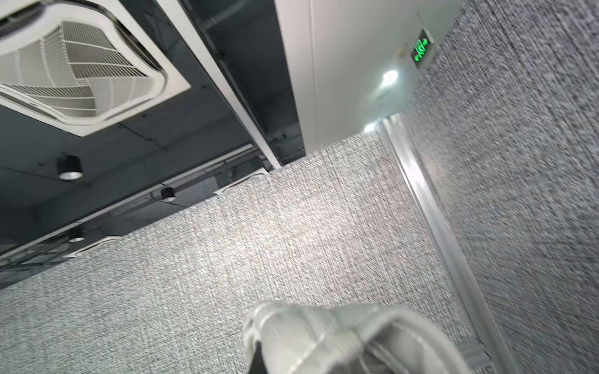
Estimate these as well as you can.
> Could you estimate how far the ceiling vent at (x=58, y=63) is from the camera? In cm, please. Round it. Leave out the unit.
140
> Is the surface at (x=90, y=29) nearer to the point the photo was taken from than the surface at (x=286, y=213)?
No
> Tell me the distance from the camera to the surface at (x=160, y=85). In cm, please. Round it. Leave out the unit.
182
> Which is the far one, the surface at (x=180, y=23) or the surface at (x=465, y=303)?
surface at (x=180, y=23)
